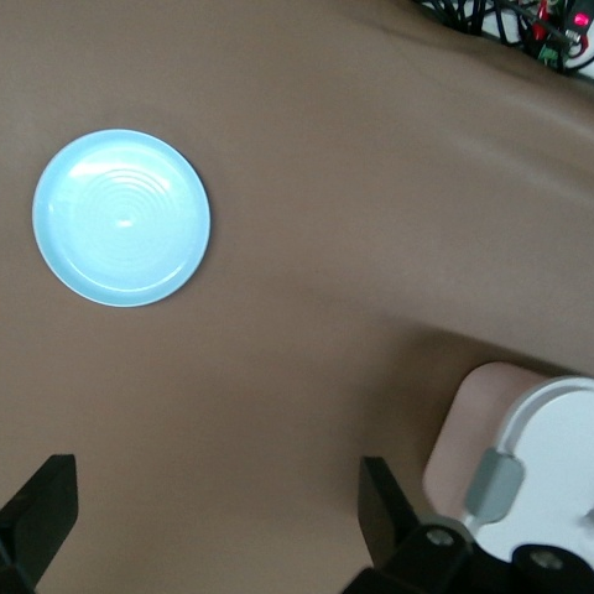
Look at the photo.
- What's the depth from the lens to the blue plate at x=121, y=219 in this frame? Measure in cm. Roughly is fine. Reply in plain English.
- The blue plate at x=121, y=219 sits 52 centimeters from the camera.
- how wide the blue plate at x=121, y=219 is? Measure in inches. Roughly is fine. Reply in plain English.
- The physical width of the blue plate at x=121, y=219 comes out to 7 inches.
